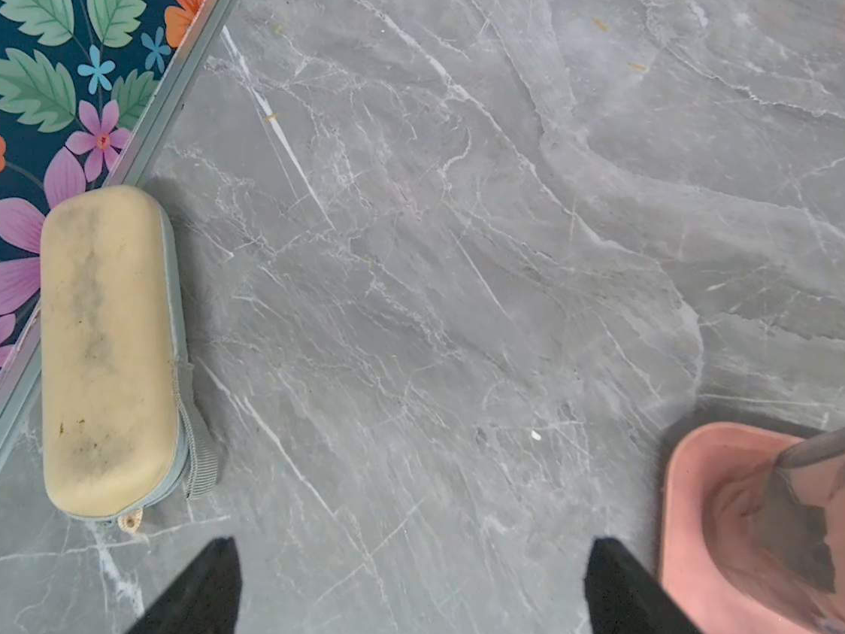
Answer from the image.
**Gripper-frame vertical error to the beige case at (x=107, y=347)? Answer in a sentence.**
The up/down move of the end effector in its own frame that lines it up with the beige case at (x=107, y=347) is 6.3 centimetres down.

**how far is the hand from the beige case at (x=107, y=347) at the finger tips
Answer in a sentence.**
Right now, the beige case is 24.2 centimetres from the gripper tips.

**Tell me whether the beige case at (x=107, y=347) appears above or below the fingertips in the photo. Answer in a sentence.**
In the photo, the beige case at (x=107, y=347) is above the fingertips.

